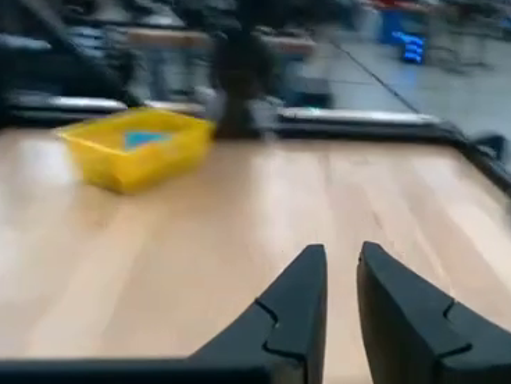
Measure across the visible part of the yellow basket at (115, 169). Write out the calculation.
Actual size: about 16.6 cm
Opposite edges: (76, 166), (213, 129)
Size in pixels = sqrt((213 - 76)^2 + (166 - 129)^2) = 142 px
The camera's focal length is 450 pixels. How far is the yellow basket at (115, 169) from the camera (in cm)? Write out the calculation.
Depth = focal length * actual size / size in pixels = 450 * 16.6 / 142 = 52.6 cm
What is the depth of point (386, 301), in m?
0.080
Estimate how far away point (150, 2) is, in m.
2.162
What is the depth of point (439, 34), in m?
5.656
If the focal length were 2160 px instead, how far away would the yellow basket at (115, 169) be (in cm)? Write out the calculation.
Depth = focal length * actual size / size in pixels = 2160 * 16.6 / 142 = 252.5 cm
